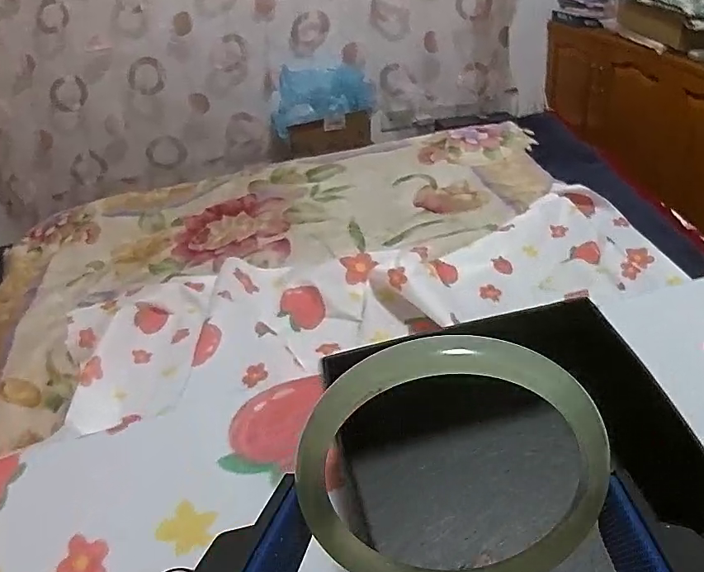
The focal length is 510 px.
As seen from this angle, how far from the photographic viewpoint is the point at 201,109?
182.3cm

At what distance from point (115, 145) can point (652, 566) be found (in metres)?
2.094

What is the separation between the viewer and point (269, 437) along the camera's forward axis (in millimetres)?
255

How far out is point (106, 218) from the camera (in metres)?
1.148

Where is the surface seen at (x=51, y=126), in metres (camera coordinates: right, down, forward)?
(-1.206, -0.646, 1.679)

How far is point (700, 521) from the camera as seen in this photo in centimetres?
14.2

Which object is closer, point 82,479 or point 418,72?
point 82,479

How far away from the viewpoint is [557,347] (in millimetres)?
225

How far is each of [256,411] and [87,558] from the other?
0.416ft

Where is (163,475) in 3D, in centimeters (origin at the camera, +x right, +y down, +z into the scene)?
(-10.5, 9.6, 24.6)

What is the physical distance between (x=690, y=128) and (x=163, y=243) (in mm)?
1501

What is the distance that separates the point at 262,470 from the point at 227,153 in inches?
73.83

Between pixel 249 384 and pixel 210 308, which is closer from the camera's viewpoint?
pixel 249 384

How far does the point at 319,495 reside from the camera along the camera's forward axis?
0.103m

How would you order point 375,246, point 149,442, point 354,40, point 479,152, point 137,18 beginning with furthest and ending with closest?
point 354,40
point 137,18
point 479,152
point 375,246
point 149,442

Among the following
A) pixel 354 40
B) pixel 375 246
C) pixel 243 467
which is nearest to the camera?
pixel 243 467

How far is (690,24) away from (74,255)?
5.802 feet

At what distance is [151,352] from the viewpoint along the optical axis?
73.9 cm

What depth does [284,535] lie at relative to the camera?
9.6cm

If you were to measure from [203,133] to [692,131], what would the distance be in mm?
1721

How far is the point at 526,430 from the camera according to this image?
230 mm

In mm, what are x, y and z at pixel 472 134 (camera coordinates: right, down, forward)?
(306, -412, 1293)

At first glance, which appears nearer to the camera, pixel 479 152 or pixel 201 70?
pixel 479 152
